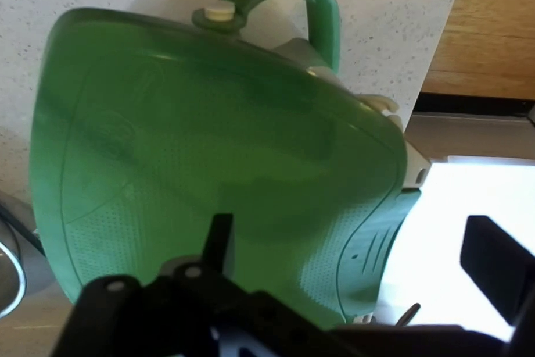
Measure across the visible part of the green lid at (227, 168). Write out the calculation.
Real size ≈ 18.9 cm
Opposite edges: (31, 148), (400, 187)
Apparent size = √((400 - 31)² + (187 - 148)²) = 371 px
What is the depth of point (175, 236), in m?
0.235
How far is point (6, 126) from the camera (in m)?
0.431
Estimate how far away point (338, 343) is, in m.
0.079
